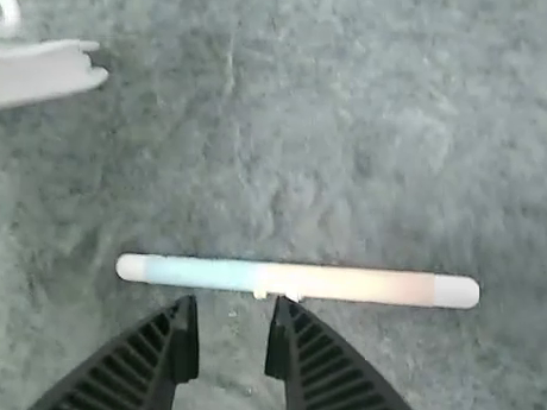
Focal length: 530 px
(1) What's the camera-distance offset of the spot at pixel (264, 199) beyond the spot at pixel (161, 357) in cm? Leave out the unit.
Solution: 11.9
(2) Find the depth of the spot at pixel (196, 169). Give it in cm. Leave out the unit.
Solution: 24.2
(3) In three-dimensional space, how far apart are the pen at (297, 281) and the spot at pixel (264, 199) in cm? Leave out the unit.
Solution: 4.1
(4) Which of the pen at (297, 281) or the spot at pixel (102, 184) is the shorter distance from the camera?
Solution: pen at (297, 281)
